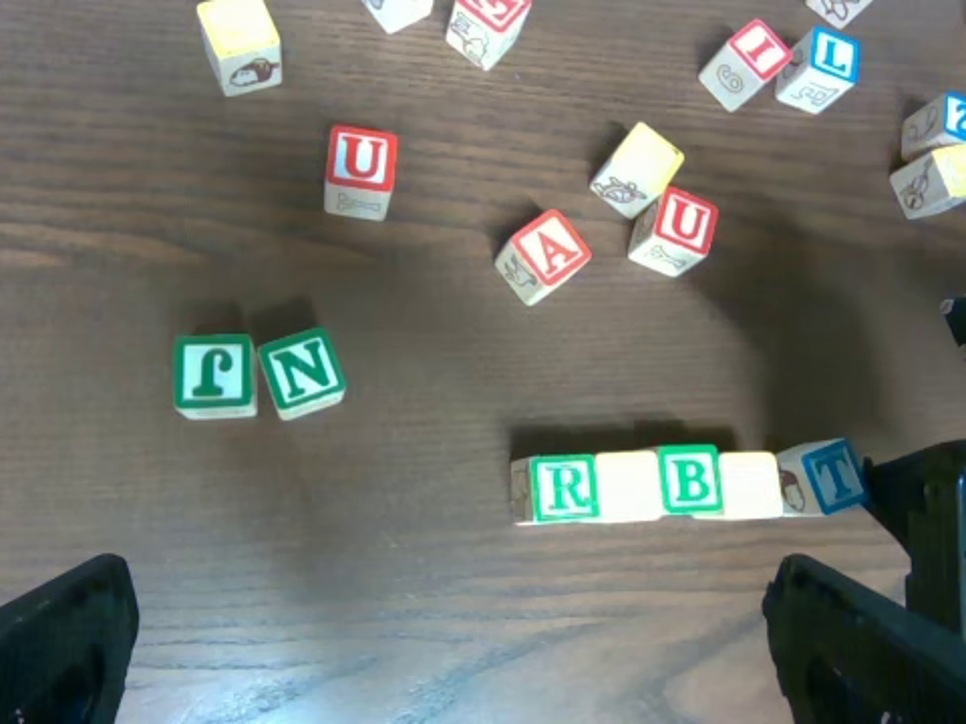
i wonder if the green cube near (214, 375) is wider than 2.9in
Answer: Nope.
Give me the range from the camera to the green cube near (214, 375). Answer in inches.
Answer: The depth is 10.3in.
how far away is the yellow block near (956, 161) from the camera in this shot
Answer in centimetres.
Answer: It's roughly 36.2cm from the lens.
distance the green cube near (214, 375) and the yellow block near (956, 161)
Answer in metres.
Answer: I get 0.409m.
